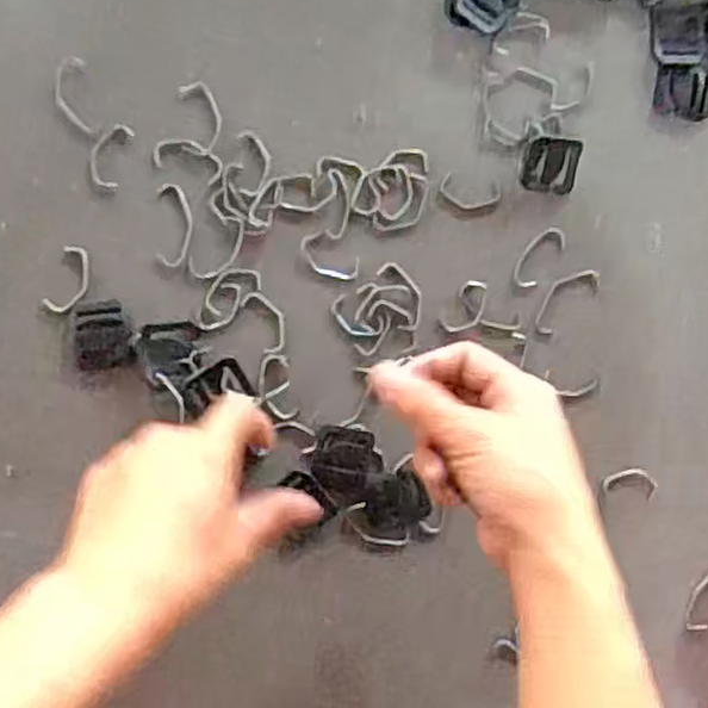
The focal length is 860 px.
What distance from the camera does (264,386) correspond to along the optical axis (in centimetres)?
45.1

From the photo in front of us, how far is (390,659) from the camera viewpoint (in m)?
0.468

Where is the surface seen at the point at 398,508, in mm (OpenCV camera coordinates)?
(24, 84, 467)

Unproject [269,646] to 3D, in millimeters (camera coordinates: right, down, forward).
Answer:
(-45, 156, 459)

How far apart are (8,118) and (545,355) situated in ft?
1.017

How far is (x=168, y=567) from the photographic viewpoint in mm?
335

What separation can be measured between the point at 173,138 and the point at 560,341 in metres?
0.238

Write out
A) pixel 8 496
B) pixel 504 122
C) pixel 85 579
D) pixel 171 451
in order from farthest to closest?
pixel 504 122, pixel 8 496, pixel 171 451, pixel 85 579

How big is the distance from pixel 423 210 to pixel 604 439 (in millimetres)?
165

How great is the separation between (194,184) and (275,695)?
27.4 centimetres

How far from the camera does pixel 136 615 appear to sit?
0.320 meters

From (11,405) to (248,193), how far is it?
0.534 feet

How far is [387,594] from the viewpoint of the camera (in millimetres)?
469

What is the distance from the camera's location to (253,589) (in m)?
0.457

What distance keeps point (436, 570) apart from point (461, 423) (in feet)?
0.441

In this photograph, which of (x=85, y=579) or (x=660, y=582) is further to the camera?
(x=660, y=582)

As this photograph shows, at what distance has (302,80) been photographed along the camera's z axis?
17.92 inches

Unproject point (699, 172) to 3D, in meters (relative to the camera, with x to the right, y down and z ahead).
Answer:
(0.200, -0.106, 0.500)

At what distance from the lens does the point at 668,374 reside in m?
0.499

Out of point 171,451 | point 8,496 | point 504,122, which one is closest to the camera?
point 171,451

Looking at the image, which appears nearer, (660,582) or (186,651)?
(186,651)

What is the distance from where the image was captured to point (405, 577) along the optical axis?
0.470m

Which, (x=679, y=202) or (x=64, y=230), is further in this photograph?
(x=679, y=202)
